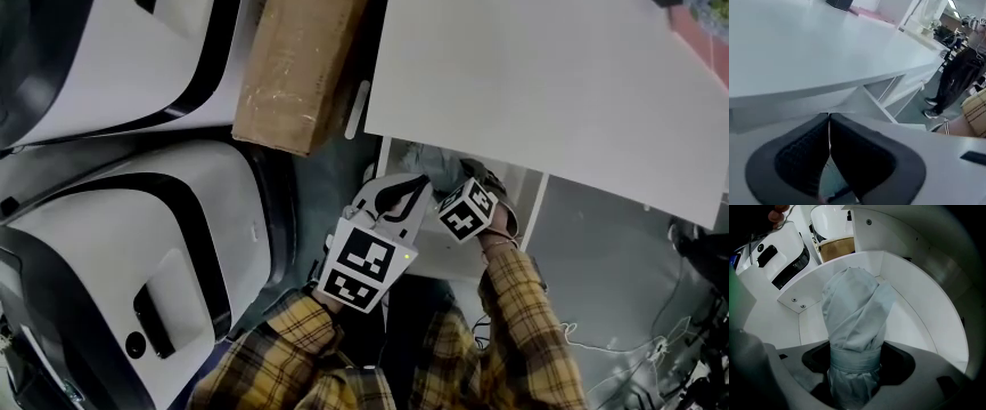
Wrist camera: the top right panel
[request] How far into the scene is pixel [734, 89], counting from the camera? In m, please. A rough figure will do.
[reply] 0.10
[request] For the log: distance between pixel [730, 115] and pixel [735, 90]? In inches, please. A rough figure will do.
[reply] 5
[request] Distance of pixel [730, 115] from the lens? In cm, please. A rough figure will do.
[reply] 18
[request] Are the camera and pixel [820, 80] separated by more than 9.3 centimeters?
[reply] Yes
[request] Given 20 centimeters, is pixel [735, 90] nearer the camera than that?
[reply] Yes
